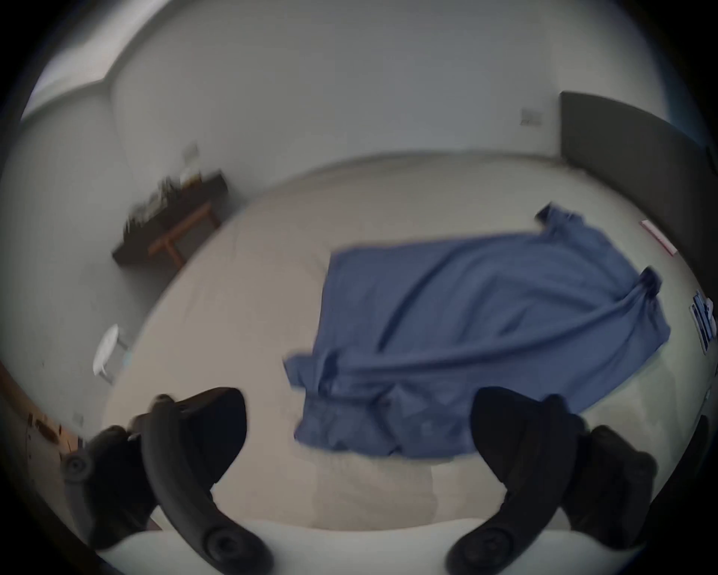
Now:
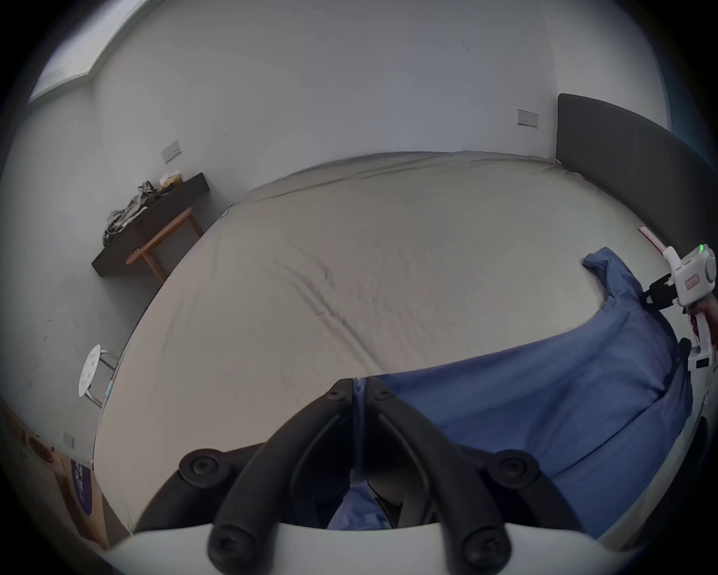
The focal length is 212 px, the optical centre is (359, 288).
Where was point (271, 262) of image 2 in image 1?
[285, 247]
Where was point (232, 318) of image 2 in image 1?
[249, 292]
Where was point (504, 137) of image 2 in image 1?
[509, 137]
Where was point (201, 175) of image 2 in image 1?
[219, 175]
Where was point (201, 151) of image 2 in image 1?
[219, 150]
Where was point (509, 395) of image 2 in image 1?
[482, 349]
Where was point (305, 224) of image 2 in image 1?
[316, 215]
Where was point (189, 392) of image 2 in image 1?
[206, 352]
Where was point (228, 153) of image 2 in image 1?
[245, 152]
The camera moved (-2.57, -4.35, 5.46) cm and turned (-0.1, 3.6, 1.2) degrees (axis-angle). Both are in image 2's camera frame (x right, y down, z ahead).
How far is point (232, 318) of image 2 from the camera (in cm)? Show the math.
Same point in image 1: (249, 292)
Lens distortion: too large to triangulate
Depth ≈ 34.5 cm
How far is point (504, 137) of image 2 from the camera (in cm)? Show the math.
Same point in image 1: (509, 137)
Lens distortion: too large to triangulate
Depth ≈ 84.5 cm
